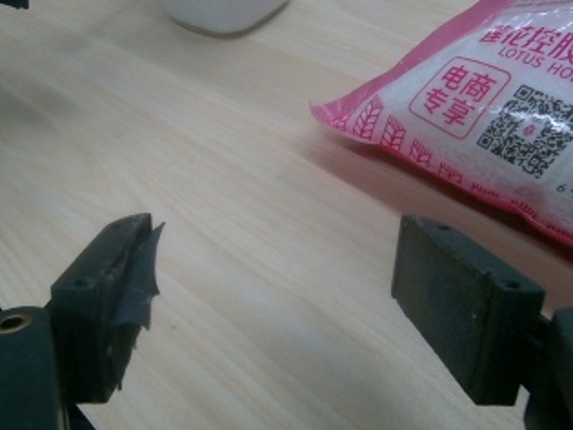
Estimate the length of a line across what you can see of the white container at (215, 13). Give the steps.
Real size ≈ 6.5 cm
Edges: (170, 13), (271, 13)
Apparent size = 271 − 170 = 101 px
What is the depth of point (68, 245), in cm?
16.9
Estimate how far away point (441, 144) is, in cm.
13.8
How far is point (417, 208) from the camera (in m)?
0.155
